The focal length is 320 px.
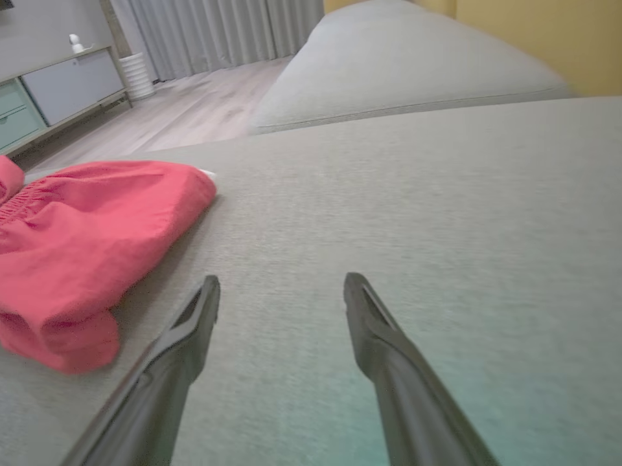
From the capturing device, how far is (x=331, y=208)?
0.23 m

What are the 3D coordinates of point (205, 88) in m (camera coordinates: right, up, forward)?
(-0.925, 1.269, 2.818)

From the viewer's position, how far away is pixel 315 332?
0.16m

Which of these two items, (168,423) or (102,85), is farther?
(102,85)

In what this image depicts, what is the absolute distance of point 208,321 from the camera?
0.291 ft

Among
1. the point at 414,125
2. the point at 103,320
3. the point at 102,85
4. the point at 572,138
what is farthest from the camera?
the point at 102,85

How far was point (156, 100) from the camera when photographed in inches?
112.11

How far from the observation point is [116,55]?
2.62 metres

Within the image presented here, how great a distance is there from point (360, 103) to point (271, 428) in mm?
542

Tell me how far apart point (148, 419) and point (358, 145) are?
293 millimetres

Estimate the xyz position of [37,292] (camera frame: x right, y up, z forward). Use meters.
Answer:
(-0.136, -0.029, 0.142)

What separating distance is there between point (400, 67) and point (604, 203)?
0.51m

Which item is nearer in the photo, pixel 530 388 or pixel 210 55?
pixel 530 388

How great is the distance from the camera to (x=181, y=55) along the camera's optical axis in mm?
3542

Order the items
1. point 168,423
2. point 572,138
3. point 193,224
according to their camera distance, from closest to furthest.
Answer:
point 168,423 → point 193,224 → point 572,138

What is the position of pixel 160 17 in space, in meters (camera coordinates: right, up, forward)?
(-1.581, 2.277, 3.339)

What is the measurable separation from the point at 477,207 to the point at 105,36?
376.9 cm

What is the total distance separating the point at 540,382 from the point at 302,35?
380.6cm

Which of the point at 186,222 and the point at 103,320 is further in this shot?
the point at 186,222

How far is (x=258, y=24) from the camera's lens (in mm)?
3315

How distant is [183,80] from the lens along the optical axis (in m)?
3.46

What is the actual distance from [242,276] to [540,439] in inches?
6.01

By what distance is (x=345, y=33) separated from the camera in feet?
3.54
